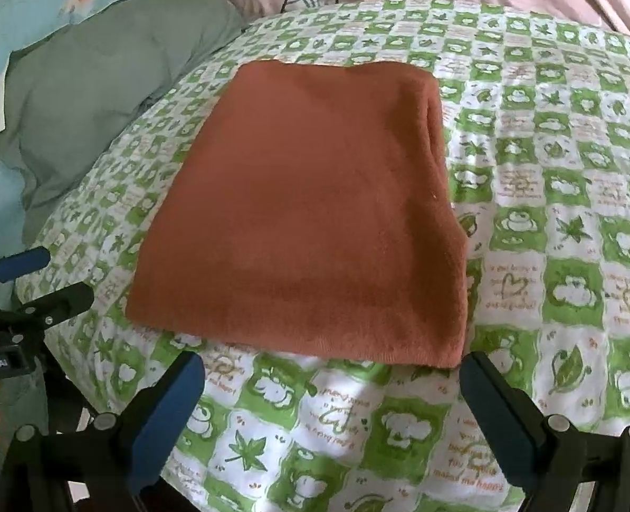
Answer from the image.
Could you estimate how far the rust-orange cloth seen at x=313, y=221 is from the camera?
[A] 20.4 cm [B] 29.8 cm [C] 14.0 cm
A
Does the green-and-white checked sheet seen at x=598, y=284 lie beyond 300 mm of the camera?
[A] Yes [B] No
B
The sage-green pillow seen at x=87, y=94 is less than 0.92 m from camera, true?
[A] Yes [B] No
A
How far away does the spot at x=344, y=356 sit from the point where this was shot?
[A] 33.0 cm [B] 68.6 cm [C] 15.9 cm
C
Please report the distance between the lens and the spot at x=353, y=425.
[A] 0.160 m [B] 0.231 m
A
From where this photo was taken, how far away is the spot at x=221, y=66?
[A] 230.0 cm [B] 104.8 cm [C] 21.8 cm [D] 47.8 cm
D
